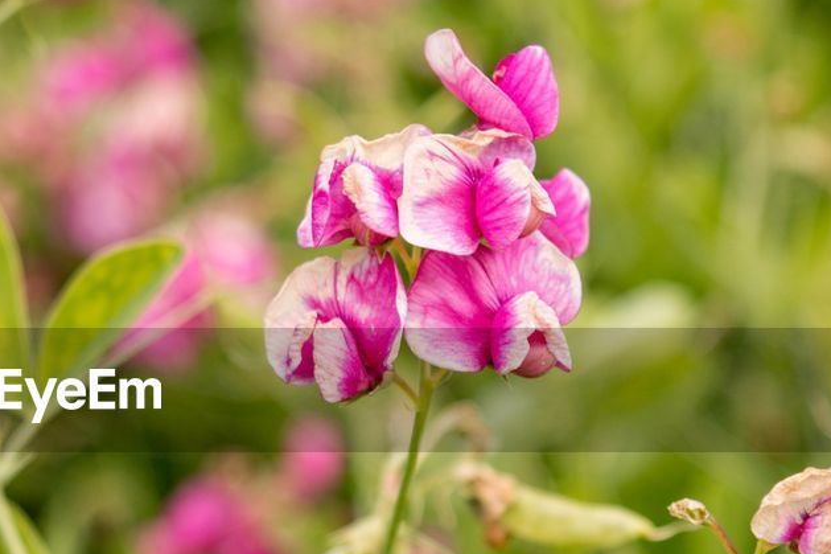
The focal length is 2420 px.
Quick one: is the pink flower at <494, 310> under 0.7 centimetres wide?
Answer:
No
How wide is the pink flower cluster at <456, 237> from the gripper's point of view, in cm? Reply in plain English.
Answer:
The pink flower cluster at <456, 237> is approximately 3.2 centimetres in width.
What is the distance between the camera and the pink flower at <494, 310>, in cm? Reply in plain English.
Answer:
From where the picture was taken, the pink flower at <494, 310> is about 23.9 centimetres away.
